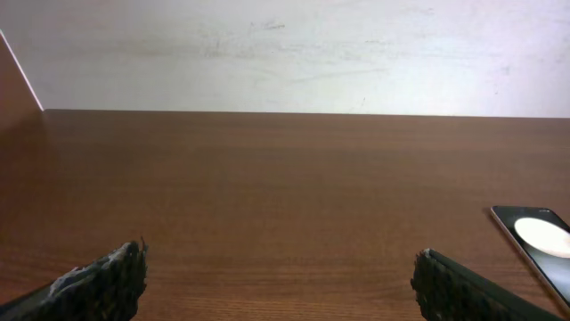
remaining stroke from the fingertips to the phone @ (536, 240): 17.0 centimeters.
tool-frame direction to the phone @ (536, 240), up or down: Down.
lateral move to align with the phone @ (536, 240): 27.1 centimeters to the right.
